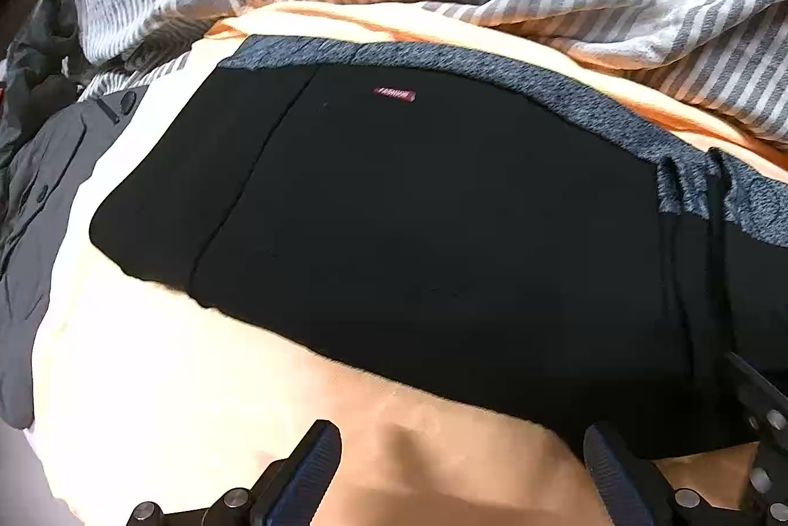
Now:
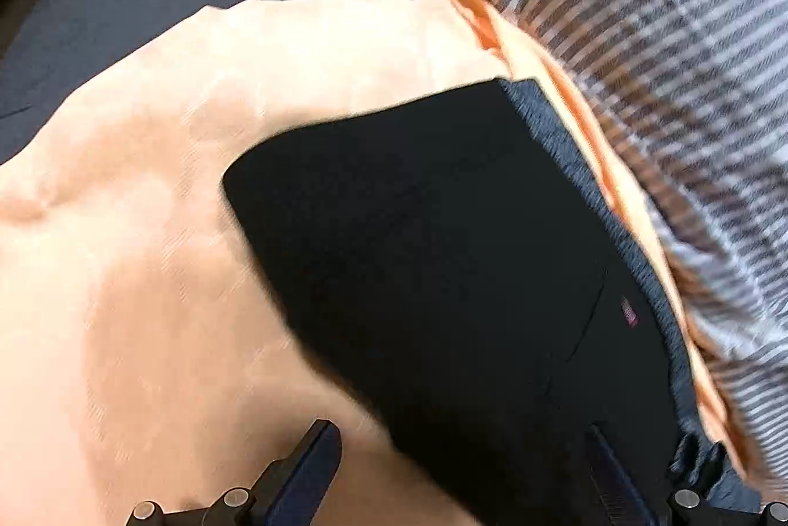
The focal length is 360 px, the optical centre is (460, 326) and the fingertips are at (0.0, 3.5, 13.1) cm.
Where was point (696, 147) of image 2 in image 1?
out of view
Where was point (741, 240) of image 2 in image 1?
out of view
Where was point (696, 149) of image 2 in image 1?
out of view
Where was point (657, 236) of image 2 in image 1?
[459, 19]
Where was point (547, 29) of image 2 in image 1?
out of view
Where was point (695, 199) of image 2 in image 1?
out of view
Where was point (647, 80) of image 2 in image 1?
out of view
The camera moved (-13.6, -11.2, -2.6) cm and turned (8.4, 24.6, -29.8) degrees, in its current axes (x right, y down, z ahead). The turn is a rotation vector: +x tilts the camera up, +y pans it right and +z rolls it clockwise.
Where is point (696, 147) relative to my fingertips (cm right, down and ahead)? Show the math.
Match in image 1: out of view, so can't triangulate
Depth ≈ 18.7 cm
Right of the camera ≈ 16.4 cm
Down from the camera ≈ -12.5 cm
From the fingertips = (right, down, depth) − fingertips = (16.4, -12.5, 18.7) − (0.0, 3.5, 13.1) = (16.4, -16.0, 5.6) cm
Between the fingers? no
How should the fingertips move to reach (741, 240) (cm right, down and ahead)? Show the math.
Match in image 1: out of view, so can't triangulate
Depth ≈ 21.0 cm
Right of the camera ≈ 21.8 cm
Down from the camera ≈ -6.7 cm
From the fingertips = (right, down, depth) − fingertips = (21.8, -6.7, 21.0) − (0.0, 3.5, 13.1) = (21.8, -10.2, 7.9) cm
Between the fingers? no
